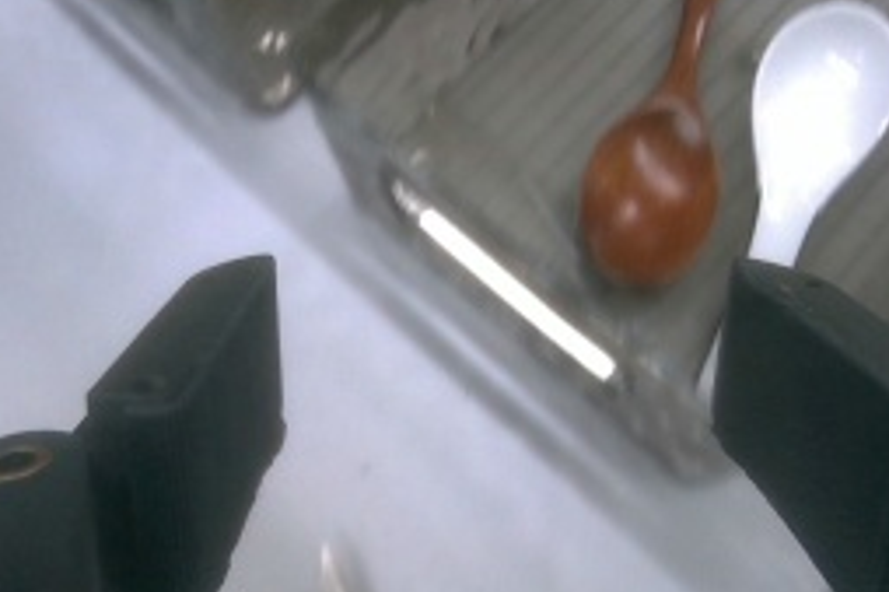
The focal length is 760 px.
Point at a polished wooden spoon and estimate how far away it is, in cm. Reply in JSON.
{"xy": [656, 180], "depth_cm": 22.8}
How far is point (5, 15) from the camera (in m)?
0.312
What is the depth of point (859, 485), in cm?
7.4
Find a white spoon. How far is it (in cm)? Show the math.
Pixel: (806, 113)
Endpoints: (753, 235), (865, 9)
Span in the image = √((865 - 753)² + (235 - 9)²) = 252 px
True span ≈ 8.1 cm
Depth = focal length × true span / span in the image = 760 × 8.1 / 252 = 24.4 cm
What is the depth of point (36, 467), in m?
0.066
